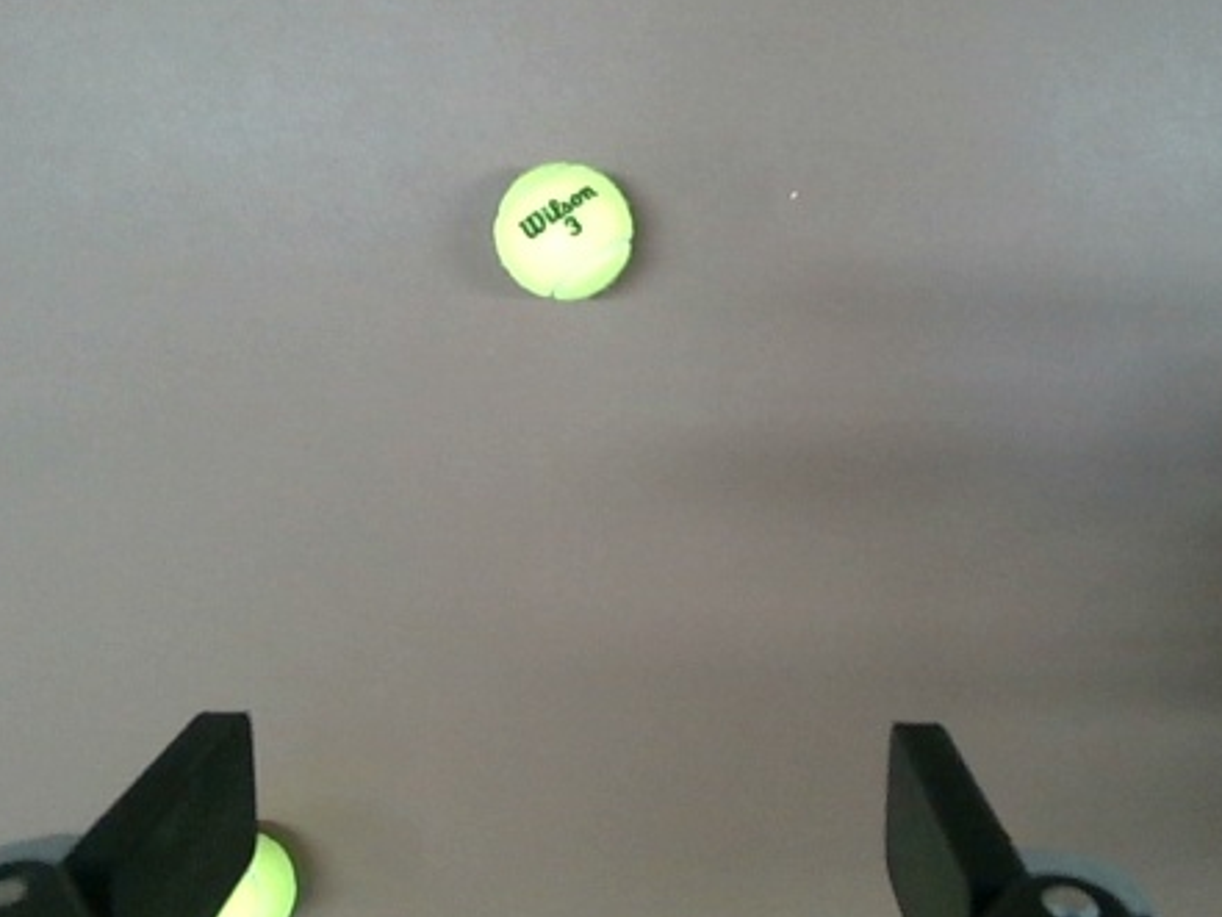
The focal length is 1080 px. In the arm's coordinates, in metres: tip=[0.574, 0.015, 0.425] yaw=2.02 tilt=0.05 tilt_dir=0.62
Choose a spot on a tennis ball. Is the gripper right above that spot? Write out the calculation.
Tennis ball: pixel (566, 214)
Spot straight below the gripper: (616, 386)
Error right in the picture ≈ -0.021 m
Error up in the picture ≈ 0.092 m
Picture right, in the arm's axes = (cos(yaw), sin(yaw)) = (cos(2.02), sin(2.02)) = (-0.434, 0.901)
Picture up, in the arm's axes = (-sin(yaw), cos(yaw)) = (-0.901, -0.434)
Move = error right · picture right + error up · picture up = -0.021 · (-0.434, 0.901) + 0.092 · (-0.901, -0.434) = (-0.074, -0.059) m
New position = tip + move = (0.574, 0.015) + (-0.074, -0.059) = (0.500, -0.044) m
Length of the move = √((-0.074)² + (-0.059)²) = 0.095 m
Lined up (within 0.02 m)? 0.095 ≥ 0.02, so no
